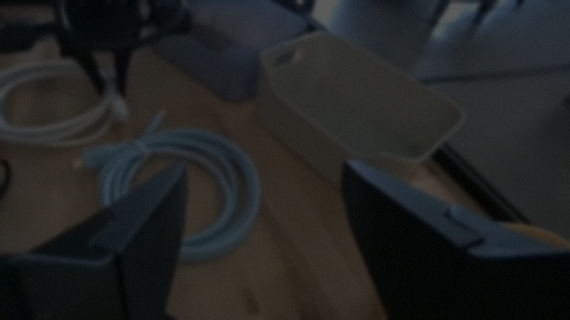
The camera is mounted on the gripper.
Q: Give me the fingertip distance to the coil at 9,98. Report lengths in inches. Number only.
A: 15.2
